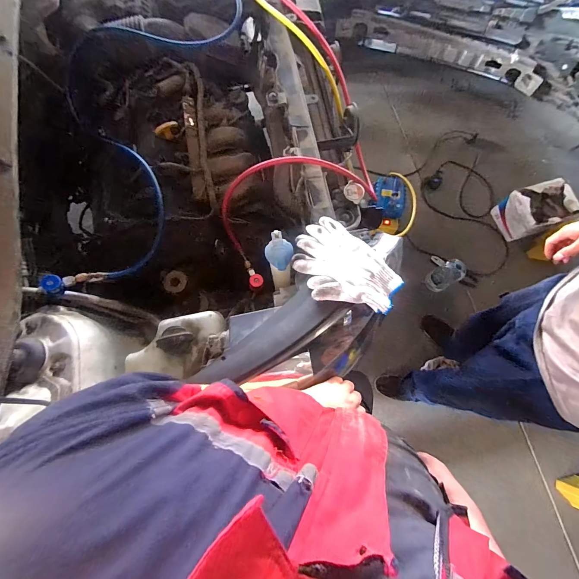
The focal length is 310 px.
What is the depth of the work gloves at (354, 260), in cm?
56.4
